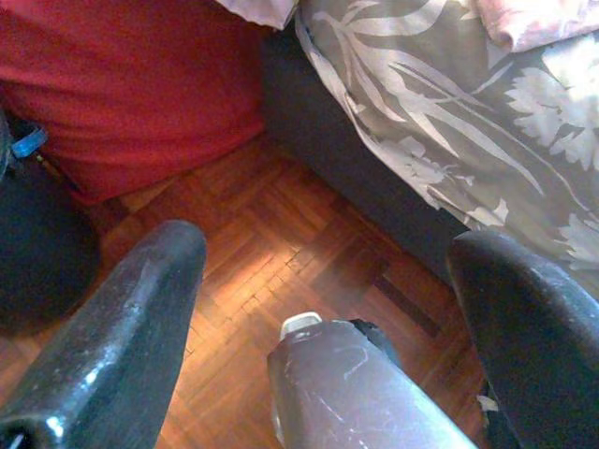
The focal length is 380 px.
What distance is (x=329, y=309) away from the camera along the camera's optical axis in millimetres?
616

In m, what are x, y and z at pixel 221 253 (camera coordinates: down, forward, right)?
(0.052, 0.647, -0.138)

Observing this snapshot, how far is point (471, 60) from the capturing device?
32.6cm

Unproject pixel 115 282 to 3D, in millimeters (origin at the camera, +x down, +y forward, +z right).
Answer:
(11, 68, -34)

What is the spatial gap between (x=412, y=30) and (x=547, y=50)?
0.114 metres

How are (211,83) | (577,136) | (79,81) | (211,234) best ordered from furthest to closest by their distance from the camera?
(211,234) > (211,83) > (79,81) > (577,136)

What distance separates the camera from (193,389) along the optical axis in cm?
56.1

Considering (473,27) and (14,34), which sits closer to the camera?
(473,27)

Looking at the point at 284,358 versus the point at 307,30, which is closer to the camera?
the point at 284,358

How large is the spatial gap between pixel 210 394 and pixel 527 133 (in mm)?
523

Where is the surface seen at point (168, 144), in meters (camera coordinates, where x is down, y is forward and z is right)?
(-0.129, 0.626, -0.222)

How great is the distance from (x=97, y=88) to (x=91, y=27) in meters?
0.080

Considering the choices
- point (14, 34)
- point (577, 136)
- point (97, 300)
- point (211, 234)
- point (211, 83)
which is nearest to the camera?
point (97, 300)

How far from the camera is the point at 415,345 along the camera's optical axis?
23.60 inches

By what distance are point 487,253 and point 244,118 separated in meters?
0.642

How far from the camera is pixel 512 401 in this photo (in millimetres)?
77

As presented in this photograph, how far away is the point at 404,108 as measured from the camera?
0.405 meters

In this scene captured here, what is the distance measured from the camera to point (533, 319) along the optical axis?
0.230ft

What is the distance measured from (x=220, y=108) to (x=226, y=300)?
0.317m

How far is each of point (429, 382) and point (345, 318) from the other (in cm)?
15.8

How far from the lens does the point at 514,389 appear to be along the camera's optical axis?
0.076 m

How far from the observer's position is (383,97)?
0.415 m

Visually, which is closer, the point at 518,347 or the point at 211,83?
the point at 518,347
